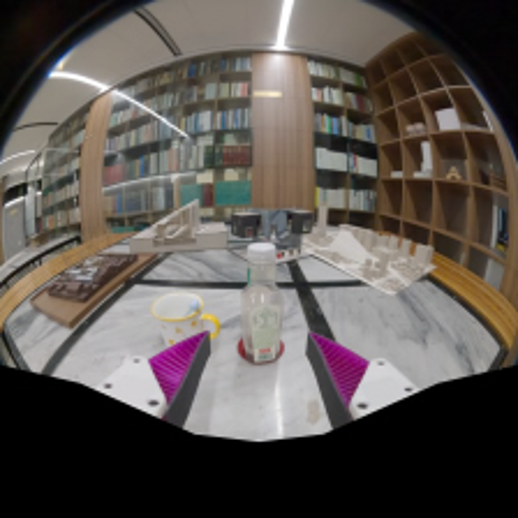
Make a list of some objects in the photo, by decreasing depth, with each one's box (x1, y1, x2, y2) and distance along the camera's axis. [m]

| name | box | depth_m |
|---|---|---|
| book | [215, 180, 252, 206] | 2.336 |
| book | [201, 183, 213, 206] | 2.322 |
| book | [180, 185, 204, 206] | 2.321 |
| book | [150, 185, 166, 210] | 2.315 |
| wooden bookshelf | [102, 53, 252, 229] | 2.171 |
| wooden bookshelf | [308, 56, 395, 229] | 1.893 |
| white architectural model | [130, 199, 229, 254] | 0.992 |
| black electronic device | [231, 213, 261, 238] | 0.846 |
| black electronic device | [289, 210, 314, 234] | 0.821 |
| white architectural model | [303, 224, 435, 294] | 0.655 |
| white yellow mug | [150, 294, 220, 345] | 0.361 |
| clear glass bottle | [240, 243, 284, 363] | 0.280 |

